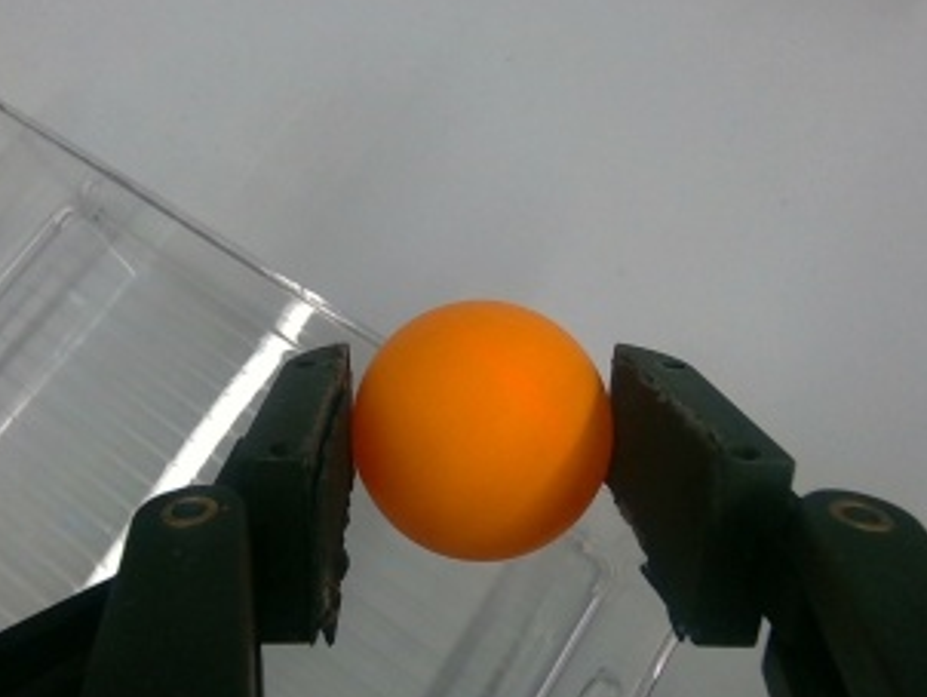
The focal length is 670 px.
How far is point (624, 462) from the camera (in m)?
0.091
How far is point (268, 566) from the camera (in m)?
0.073
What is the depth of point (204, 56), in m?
0.279
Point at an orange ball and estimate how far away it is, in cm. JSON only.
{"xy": [480, 419], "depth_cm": 8.0}
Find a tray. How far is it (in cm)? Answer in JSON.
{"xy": [38, 339], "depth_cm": 24.8}
